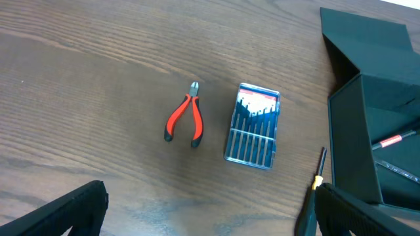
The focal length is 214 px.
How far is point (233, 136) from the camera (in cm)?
32.2
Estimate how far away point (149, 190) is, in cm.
28.8
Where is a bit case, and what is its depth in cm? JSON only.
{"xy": [253, 126], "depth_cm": 33.2}
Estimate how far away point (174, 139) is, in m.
0.320
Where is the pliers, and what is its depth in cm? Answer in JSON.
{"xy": [198, 121], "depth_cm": 32.7}
